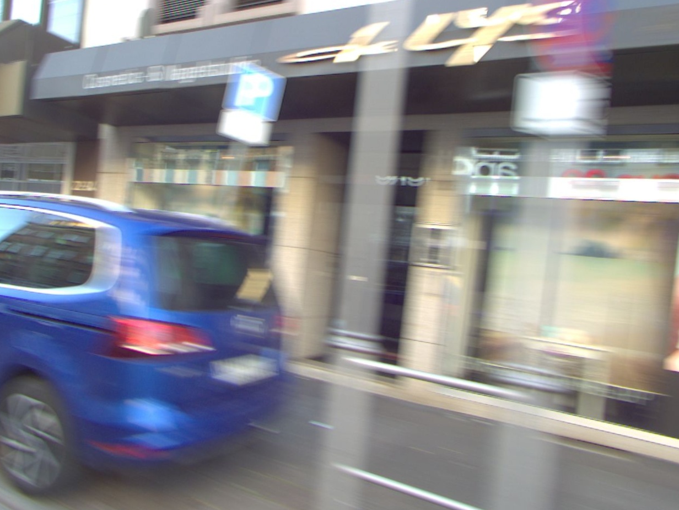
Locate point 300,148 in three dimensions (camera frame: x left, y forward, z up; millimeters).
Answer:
(526, 7015, 1313)

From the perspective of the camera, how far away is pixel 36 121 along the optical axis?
7692 mm

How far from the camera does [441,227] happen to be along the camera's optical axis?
6176 mm

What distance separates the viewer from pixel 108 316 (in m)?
2.74

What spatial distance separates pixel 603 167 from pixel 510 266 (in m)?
1.34

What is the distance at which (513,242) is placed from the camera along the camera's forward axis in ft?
21.2

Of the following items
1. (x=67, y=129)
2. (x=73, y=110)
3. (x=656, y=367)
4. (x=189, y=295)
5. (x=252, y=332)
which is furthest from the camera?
(x=67, y=129)

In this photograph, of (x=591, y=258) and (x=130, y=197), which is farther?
(x=130, y=197)

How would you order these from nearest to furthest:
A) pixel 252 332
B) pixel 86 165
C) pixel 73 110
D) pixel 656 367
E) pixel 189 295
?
pixel 189 295
pixel 252 332
pixel 656 367
pixel 73 110
pixel 86 165

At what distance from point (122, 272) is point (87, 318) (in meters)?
0.30

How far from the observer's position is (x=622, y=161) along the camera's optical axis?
6.03 metres

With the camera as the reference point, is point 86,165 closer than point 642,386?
No

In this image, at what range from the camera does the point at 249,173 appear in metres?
7.42

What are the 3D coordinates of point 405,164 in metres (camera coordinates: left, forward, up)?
(-0.96, 8.39, 1.30)

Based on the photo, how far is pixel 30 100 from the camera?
24.9 ft

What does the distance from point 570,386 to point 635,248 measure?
1.59 meters

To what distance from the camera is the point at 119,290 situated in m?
2.78

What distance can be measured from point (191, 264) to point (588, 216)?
465 cm

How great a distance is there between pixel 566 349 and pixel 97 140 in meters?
7.54

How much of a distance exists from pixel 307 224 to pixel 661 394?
159 inches

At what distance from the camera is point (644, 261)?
5.90 m

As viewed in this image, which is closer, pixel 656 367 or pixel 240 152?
pixel 656 367

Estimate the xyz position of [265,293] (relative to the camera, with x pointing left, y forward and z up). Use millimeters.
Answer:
(508, 3637, -253)
